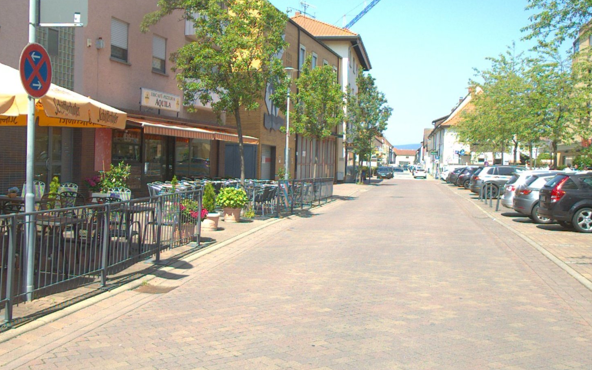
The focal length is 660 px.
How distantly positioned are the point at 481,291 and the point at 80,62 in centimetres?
1556

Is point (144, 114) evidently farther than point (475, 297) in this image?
Yes

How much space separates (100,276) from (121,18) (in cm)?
1550

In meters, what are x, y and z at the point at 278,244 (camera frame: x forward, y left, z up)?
(13.01, 0.34, -1.12)

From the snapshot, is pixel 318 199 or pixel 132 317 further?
pixel 318 199

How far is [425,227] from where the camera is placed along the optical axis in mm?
16735

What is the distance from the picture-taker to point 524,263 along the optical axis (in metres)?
11.4

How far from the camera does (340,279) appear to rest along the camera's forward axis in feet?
29.7

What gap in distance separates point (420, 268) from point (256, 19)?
393 inches

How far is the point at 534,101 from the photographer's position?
125 ft

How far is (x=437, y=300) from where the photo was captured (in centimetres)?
800

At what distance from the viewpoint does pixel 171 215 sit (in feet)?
41.2

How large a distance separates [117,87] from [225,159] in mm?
15006

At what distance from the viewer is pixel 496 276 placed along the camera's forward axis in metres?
10.1

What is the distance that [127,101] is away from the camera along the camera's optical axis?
22845mm

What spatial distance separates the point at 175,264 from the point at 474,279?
4486 mm

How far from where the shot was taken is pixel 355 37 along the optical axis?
5443cm

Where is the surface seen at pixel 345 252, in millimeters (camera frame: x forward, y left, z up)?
(11732, -879, -1135)

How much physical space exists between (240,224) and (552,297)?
28.6 ft

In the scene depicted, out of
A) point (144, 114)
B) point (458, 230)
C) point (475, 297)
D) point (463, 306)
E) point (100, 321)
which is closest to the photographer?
point (100, 321)

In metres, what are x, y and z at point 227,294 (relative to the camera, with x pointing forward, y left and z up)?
(8.14, 0.86, -1.30)

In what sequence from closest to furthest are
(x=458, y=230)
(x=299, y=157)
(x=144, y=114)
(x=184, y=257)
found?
1. (x=184, y=257)
2. (x=458, y=230)
3. (x=144, y=114)
4. (x=299, y=157)
